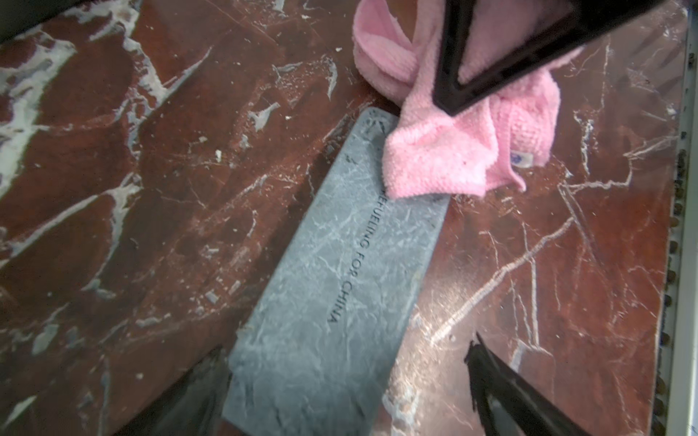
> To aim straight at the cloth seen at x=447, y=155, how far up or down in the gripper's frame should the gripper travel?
Up by 2.3 inches
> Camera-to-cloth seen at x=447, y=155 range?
4.7 inches
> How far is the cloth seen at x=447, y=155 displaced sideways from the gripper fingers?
Right by 1.9 inches
